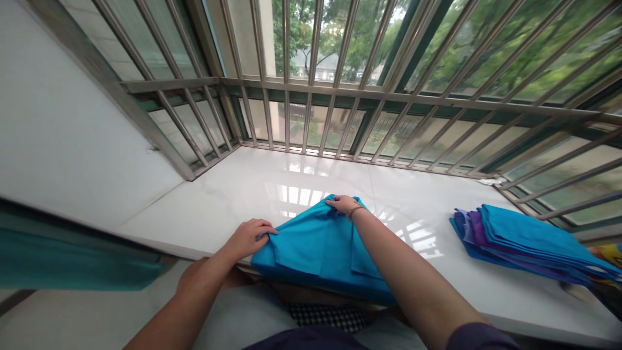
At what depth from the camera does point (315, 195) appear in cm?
131.2

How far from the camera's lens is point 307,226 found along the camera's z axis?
502 millimetres

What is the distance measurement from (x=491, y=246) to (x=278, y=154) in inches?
38.09

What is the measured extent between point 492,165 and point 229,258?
1.269 m

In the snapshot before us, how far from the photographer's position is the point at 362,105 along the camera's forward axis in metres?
0.655

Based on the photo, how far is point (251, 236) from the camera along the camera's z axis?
415 mm

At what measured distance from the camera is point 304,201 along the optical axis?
4.804 ft

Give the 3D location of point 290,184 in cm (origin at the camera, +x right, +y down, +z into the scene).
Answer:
(-13.1, 15.3, 125.5)

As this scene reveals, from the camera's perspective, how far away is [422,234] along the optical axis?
5.540 feet

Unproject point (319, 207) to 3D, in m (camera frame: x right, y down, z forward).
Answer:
(0.049, 0.182, 0.559)

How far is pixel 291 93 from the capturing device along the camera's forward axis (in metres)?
0.679

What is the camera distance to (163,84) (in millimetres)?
429

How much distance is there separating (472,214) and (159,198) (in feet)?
3.650

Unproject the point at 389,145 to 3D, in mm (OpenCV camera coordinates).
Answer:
(2314, -902, 4189)

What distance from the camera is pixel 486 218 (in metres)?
0.467
